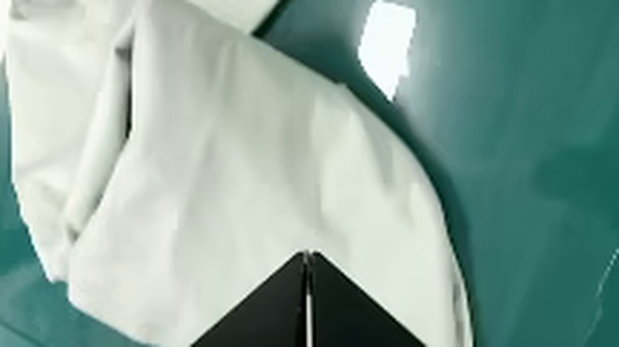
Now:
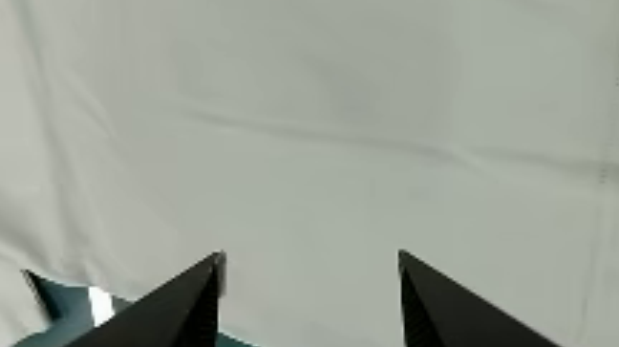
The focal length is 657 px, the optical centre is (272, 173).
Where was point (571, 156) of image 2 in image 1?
out of view
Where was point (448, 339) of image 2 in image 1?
on the gripper
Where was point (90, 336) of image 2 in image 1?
on the gripper
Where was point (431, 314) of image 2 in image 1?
on the gripper
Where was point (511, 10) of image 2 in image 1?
out of view
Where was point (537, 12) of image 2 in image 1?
out of view
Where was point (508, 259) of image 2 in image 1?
out of view
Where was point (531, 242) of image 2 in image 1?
out of view
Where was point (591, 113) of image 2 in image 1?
out of view
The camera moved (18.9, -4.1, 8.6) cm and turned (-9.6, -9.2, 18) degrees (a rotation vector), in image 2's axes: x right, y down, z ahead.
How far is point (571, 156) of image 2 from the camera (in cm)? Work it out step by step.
Same point in image 1: out of view, so can't triangulate
Estimated depth: about 25.2 cm
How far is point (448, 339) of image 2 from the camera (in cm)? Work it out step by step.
Same point in image 1: it moves with the camera, so can't triangulate
Estimated depth: about 13.0 cm
